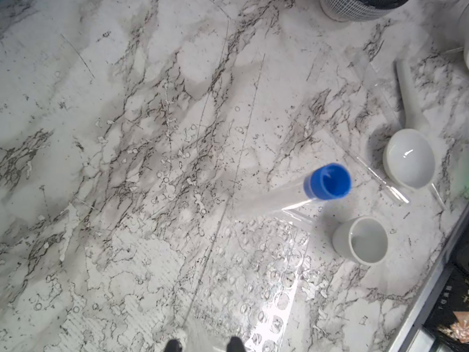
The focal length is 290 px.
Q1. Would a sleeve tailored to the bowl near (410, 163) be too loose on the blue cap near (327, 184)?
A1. Yes

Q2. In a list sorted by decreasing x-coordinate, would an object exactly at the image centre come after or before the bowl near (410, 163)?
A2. After

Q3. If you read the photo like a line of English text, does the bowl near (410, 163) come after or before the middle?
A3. After

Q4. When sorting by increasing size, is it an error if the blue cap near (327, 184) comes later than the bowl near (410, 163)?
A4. Yes

